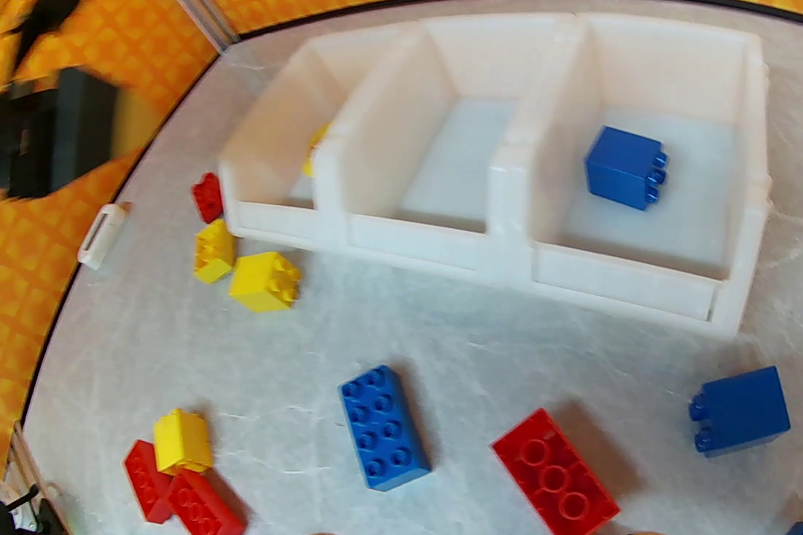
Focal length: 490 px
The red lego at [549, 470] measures 0.030 m across.
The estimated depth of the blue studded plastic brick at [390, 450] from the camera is 0.247 m.
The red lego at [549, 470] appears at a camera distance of 0.217 m.
